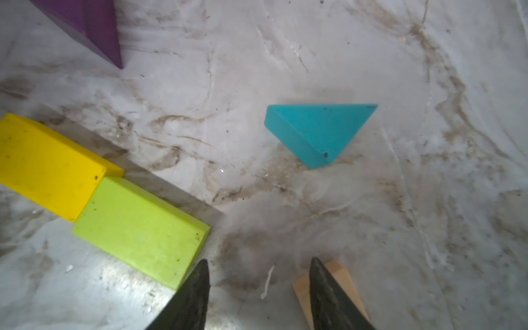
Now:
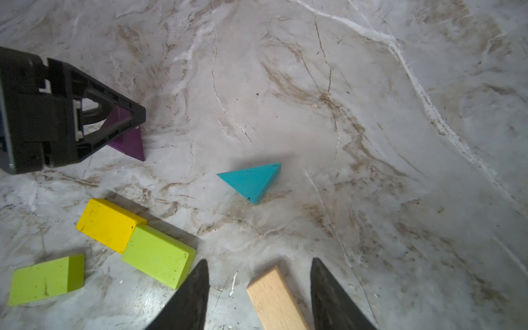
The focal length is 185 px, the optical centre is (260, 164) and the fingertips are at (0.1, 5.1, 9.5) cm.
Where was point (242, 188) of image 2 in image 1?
[314, 135]
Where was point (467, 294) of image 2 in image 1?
out of view
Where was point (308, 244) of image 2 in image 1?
[379, 233]
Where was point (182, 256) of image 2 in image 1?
[193, 238]
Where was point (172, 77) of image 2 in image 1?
out of view
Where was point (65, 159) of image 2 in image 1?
out of view
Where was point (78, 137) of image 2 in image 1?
out of view
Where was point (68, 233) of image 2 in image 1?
out of view
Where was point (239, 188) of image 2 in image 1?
[310, 135]
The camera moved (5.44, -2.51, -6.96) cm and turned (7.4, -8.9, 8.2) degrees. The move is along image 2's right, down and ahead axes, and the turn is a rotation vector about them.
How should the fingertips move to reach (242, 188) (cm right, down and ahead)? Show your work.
Match in image 1: (314, 135)
Lens distortion: small
Without the rotation = (314, 135) rotated by (-7.4, 8.9, -8.2) degrees = (342, 148)
Shift in x = 342 - 242 = 100 px
Pixels from centre = 342 - 260 = 82 px
Depth = (focal length × move right - pixels from centre × move ahead) / shift = (185 × 5.44 - 82 × (-6.96)) / 100 = (1006.4 - (-570.72)) / 100 = 1577.12 / 100 = 15.8 cm
Right of the camera ≈ -1.5 cm
Down from the camera ≈ 1.9 cm
Offset = (right, down, depth) - fingertips = (-1.5, 1.9, 15.8) - (0.1, 5.1, 9.5) = (-1.6, -3.2, 6.3) cm
If I closed now, would that point be between the fingertips? no
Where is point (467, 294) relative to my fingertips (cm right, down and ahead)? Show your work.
Match in image 1: out of view, so can't triangulate
Depth ≈ 14.4 cm
Right of the camera ≈ 16.2 cm
Down from the camera ≈ 9.5 cm
Offset = (right, down, depth) - fingertips = (16.2, 9.5, 14.4) - (0.1, 5.1, 9.5) = (16.1, 4.4, 4.9) cm
If I closed now, would that point be between the fingertips? no
